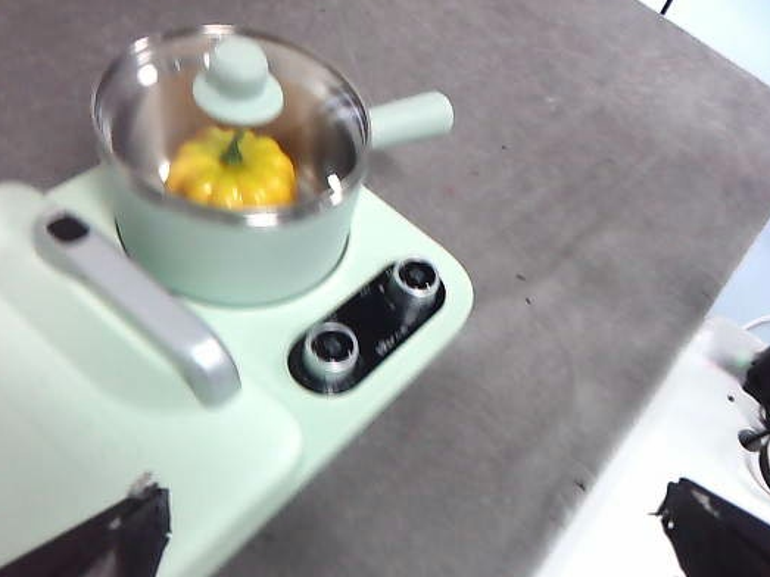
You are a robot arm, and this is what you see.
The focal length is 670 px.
[request] Estimate the left/right move needed to align the gripper with the lid at column 180, row 83. [millimeters] Roughly is fine.
[reply] left: 147
[request] distance left right from fingers to the pot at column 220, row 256 in millimeters? Roughly is fine.
[reply] left: 114
[request] Compute the distance along the gripper's forward axis from the finger tips to the lid at column 180, row 83. [millimeters] Roughly is fine. Leave out the unit.
[reply] 336
[request] How far forward along the gripper's pointing direction does the small mint-green knob sit relative to the gripper's fingertips in millimeters? Roughly is fine. Leave out the unit.
[reply] 282
[request] i need the depth for the pot
[millimeters] Roughly is fine. Leave out the unit.
[reply] 380
[request] Please tell me if, in the camera image, the end effector must shift up or down to be aimed at the lid at column 180, row 83.
[reply] up
